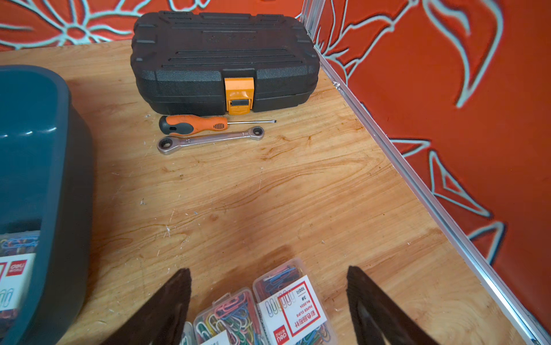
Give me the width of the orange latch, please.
4 cm.
